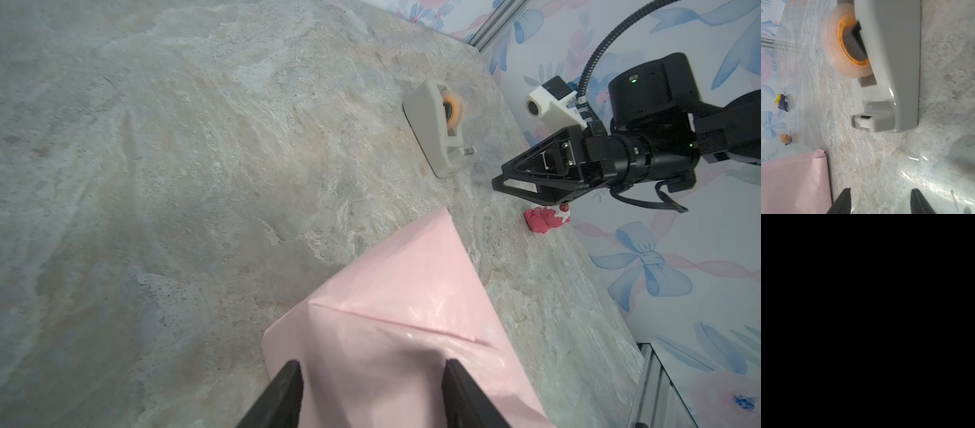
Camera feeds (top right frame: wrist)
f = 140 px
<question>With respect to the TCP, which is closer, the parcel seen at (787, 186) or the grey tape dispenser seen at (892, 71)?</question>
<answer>The grey tape dispenser</answer>
